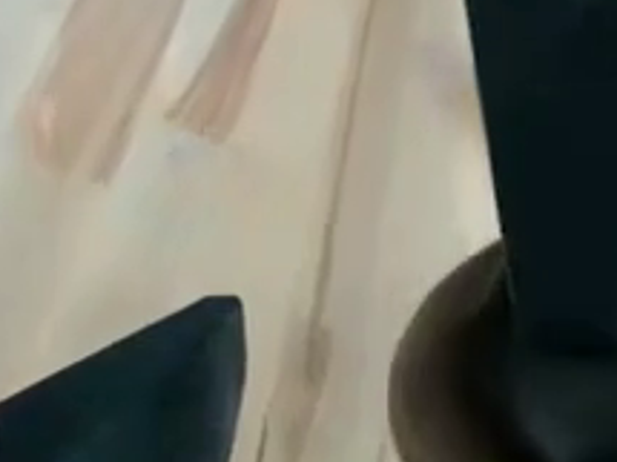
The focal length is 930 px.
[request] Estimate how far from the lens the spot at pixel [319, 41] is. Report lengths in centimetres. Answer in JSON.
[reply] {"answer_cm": 50.4}
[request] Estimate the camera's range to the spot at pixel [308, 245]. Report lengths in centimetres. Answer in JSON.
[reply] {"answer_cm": 43.6}
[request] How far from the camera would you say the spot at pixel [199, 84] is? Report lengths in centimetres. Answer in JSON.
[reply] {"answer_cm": 44.5}
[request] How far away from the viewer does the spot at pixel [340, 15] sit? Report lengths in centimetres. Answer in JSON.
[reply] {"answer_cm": 52.4}
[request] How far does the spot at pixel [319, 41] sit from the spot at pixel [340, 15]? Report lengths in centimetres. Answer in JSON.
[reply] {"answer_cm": 2.9}
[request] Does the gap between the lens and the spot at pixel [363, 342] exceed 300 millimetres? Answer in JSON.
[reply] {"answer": true}
